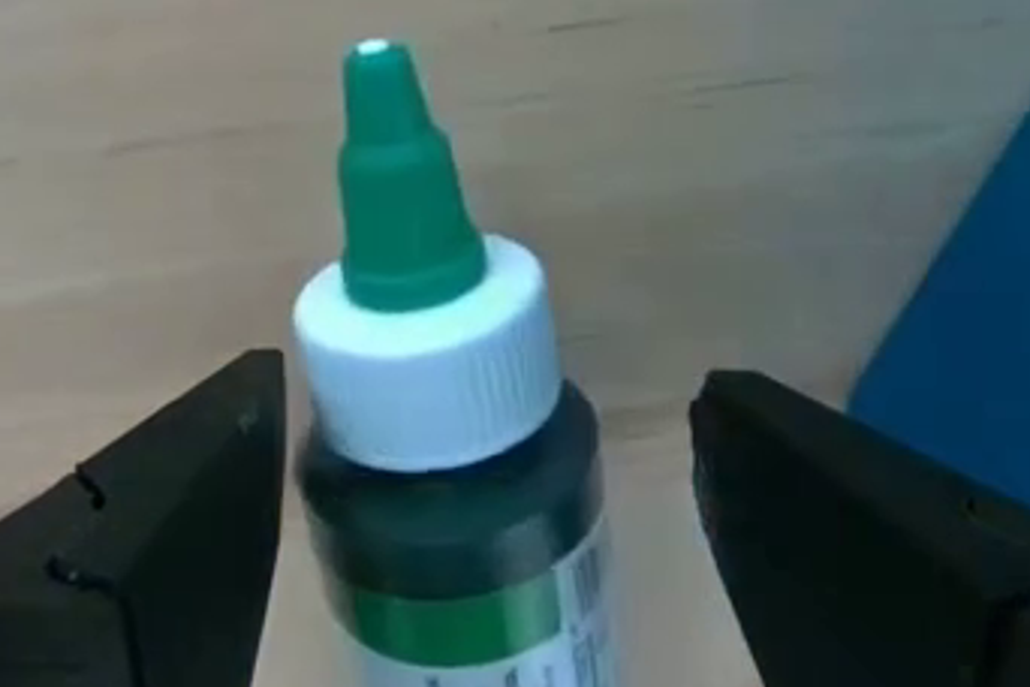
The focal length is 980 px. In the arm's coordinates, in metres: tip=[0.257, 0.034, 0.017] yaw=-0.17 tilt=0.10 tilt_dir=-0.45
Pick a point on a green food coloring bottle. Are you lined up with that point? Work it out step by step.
Green food coloring bottle: pixel (450, 555)
Spot straight below the gripper: (502, 398)
Offset right in the picture ≈ -0.009 m
Offset up in the picture ≈ -0.003 m
Picture right, in the arm's axes = (cos(yaw), sin(yaw)) = (cos(-0.17), sin(-0.17)) = (0.986, -0.169)
Picture up, in the arm's axes = (-sin(yaw), cos(yaw)) = (0.169, 0.986)
Move = offset right × picture right + offset up × picture up = -0.009 × (0.986, -0.169) + (-0.003) × (0.169, 0.986) = (-0.009, -0.001) m
New position = tip + move = (0.257, 0.034) + (-0.009, -0.001) = (0.248, 0.033) m
Length of the move = √((-0.009)² + (-0.001)²) = 0.009 m
Lined up (within 0.02 m)? 0.009 < 0.02, so yes
